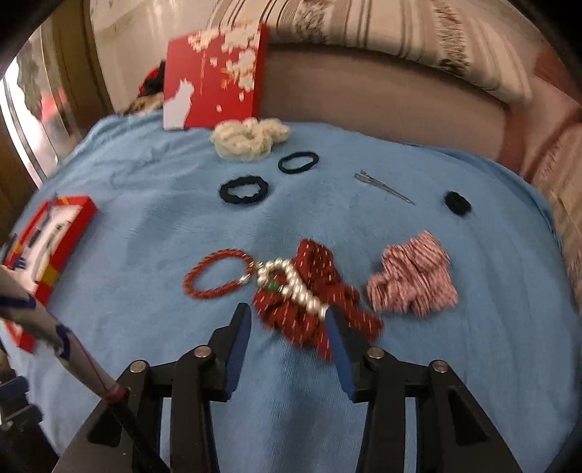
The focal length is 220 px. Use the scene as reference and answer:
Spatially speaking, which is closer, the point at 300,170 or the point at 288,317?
the point at 288,317

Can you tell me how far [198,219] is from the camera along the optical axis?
0.787 ft

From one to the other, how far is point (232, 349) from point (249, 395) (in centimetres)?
9.2

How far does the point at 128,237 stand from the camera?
8.87 inches

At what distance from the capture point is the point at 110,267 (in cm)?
20.2

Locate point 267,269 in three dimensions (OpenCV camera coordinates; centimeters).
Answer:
(-1.7, 1.6, 19.5)

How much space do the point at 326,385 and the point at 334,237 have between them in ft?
0.445

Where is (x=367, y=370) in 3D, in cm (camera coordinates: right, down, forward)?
(2.8, 4.2, 6.8)

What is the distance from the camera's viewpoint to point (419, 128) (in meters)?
0.347

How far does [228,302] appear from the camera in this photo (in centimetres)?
18.4

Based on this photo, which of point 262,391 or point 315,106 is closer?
point 262,391

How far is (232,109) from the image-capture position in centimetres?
35.5

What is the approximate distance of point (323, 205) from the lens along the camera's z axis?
241 mm

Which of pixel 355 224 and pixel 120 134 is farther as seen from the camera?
pixel 120 134

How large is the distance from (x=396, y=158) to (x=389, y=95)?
0.155 meters

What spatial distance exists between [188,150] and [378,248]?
0.345 m

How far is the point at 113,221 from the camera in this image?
0.799 feet

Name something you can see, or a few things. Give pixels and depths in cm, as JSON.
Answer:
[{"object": "dark red scrunchie", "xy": [303, 324], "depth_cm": 15.3}]
